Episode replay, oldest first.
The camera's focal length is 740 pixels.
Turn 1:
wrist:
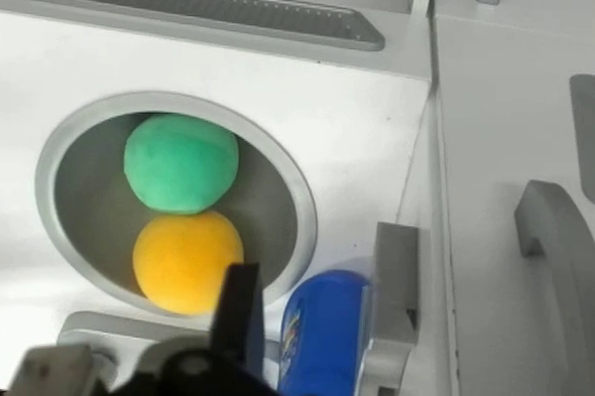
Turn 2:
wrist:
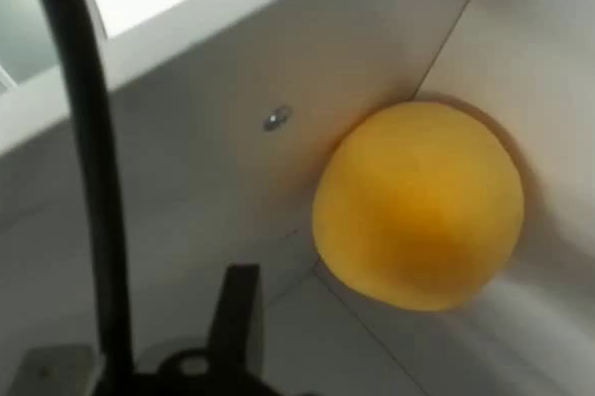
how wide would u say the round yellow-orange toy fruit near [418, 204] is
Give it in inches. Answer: 2.6
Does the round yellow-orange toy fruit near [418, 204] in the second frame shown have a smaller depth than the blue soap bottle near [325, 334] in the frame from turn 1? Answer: yes
